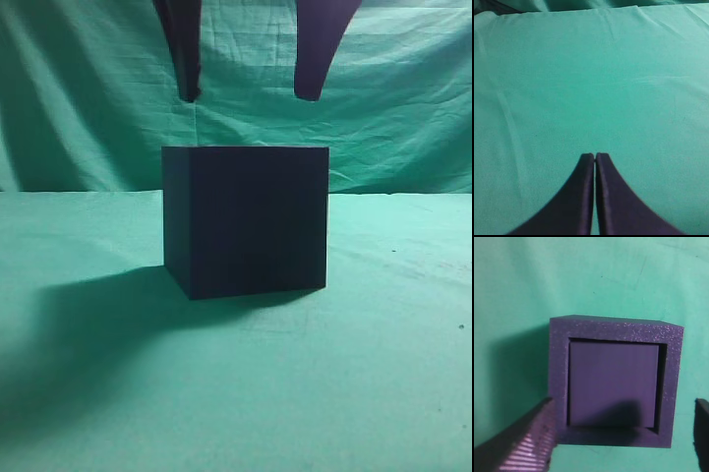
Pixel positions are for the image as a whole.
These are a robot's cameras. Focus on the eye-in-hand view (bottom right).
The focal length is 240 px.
Please estimate the fingertips' distance from the cube block at (612, 384). Tell me briefly.
The gap from the gripper tips to the cube block at (612, 384) is around 3.4cm.

